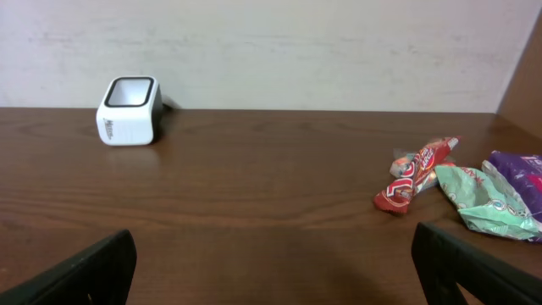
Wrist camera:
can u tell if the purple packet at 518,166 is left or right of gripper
Right

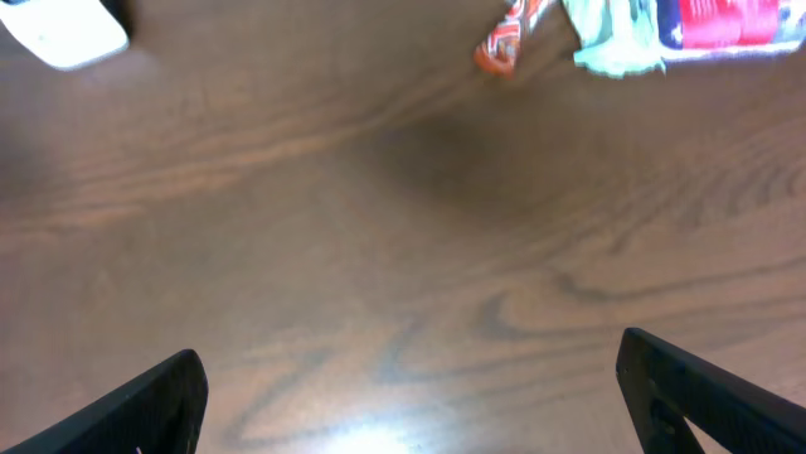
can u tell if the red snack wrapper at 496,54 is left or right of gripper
Right

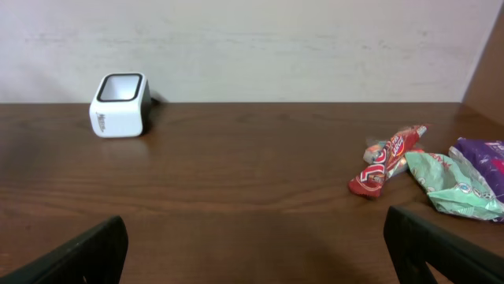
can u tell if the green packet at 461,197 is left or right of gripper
Right

